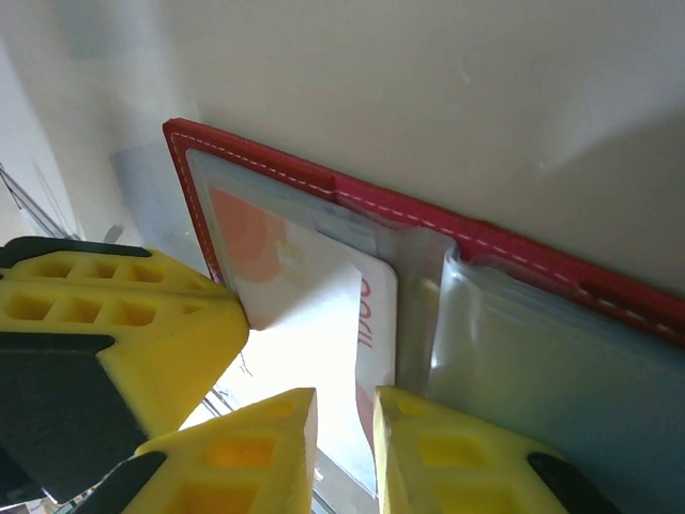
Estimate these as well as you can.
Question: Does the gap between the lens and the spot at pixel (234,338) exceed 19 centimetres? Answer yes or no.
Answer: No.

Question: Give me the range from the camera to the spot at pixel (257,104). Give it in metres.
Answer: ~0.087 metres.

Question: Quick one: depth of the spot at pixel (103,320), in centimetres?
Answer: ~10.5 centimetres.

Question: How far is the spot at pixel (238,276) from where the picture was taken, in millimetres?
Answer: ~118 millimetres.

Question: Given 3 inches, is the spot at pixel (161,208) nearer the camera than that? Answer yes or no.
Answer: No.

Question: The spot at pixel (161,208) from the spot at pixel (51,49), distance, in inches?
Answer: ~3.0 inches.

